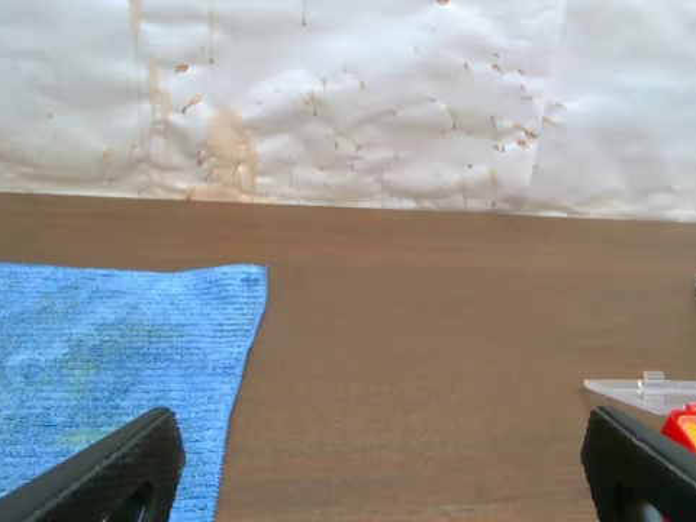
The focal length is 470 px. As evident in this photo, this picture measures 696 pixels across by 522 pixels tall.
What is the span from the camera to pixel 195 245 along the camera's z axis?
0.507m

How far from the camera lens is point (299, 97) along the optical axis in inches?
22.14

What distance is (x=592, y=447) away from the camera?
0.086m

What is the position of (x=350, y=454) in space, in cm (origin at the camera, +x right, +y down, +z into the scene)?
(0.2, 11.9, 28.9)

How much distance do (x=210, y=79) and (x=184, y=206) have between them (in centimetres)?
15.5

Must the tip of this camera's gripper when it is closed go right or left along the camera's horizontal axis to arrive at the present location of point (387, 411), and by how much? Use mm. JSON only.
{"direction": "right", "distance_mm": 23}

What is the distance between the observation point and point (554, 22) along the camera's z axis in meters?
0.529

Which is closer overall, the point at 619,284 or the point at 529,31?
the point at 619,284

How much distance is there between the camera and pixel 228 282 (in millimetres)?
434

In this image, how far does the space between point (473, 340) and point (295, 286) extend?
0.562 feet

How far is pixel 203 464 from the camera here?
0.906 ft

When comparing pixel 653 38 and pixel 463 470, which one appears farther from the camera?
pixel 653 38

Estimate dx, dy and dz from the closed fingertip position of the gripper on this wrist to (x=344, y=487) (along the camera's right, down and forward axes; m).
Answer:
(-0.007, 0.094, 0.173)

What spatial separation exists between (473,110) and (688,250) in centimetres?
32.1

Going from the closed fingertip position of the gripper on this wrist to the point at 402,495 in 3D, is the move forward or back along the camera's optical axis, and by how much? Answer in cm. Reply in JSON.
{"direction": "forward", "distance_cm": 17.1}

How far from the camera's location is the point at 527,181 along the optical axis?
0.614 metres

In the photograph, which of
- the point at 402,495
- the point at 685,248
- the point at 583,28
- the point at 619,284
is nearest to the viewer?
the point at 402,495

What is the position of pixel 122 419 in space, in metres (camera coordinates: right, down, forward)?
(-0.141, 0.100, 0.301)

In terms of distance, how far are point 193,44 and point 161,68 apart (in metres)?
0.047

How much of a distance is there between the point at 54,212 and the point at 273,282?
294 millimetres

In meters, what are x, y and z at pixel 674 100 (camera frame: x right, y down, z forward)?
(0.414, -0.203, 0.571)

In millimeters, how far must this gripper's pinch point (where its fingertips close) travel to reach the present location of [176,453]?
42

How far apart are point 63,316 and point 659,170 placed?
708mm

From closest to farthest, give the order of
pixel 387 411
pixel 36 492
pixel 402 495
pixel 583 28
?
pixel 36 492 < pixel 402 495 < pixel 387 411 < pixel 583 28

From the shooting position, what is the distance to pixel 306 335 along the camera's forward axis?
15.23 inches

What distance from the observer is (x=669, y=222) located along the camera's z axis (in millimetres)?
636

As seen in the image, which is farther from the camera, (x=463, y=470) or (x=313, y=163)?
(x=313, y=163)
